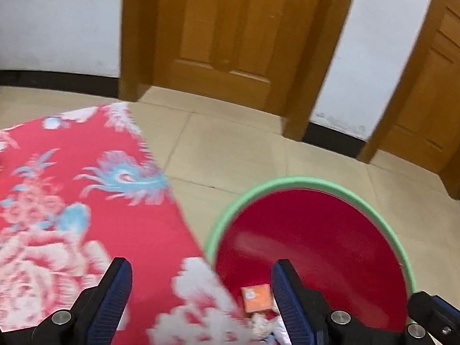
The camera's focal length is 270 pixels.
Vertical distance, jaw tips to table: 6.6 cm.
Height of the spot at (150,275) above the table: 0.0 cm.
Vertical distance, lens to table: 18.4 cm.
